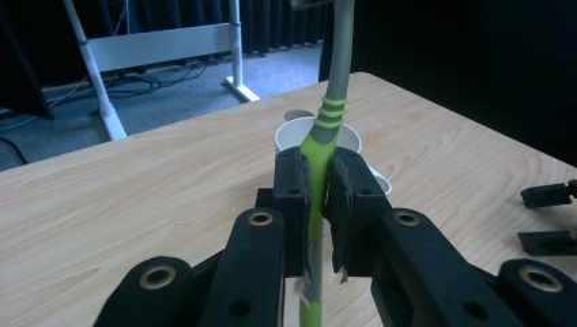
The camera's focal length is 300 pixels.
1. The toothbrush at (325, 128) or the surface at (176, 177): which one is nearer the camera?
toothbrush at (325, 128)
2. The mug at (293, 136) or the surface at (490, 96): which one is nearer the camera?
mug at (293, 136)
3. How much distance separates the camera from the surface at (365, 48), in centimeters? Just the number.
152.5
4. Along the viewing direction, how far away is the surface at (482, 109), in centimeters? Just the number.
118.9
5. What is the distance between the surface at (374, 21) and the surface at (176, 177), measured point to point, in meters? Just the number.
1.405
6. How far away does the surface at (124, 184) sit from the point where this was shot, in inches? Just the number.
13.3
